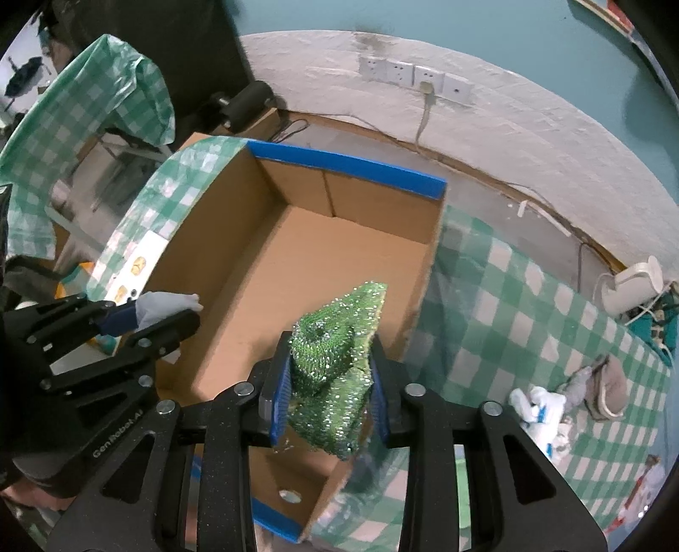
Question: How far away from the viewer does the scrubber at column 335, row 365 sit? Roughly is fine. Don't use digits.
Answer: Eleven centimetres

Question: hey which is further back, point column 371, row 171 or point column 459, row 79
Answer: Point column 459, row 79

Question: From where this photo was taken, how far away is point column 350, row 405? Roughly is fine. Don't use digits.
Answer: Ten centimetres

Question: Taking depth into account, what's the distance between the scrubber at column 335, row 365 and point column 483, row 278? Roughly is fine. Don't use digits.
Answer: Twenty-three centimetres

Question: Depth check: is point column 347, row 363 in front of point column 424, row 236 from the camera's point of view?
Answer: Yes

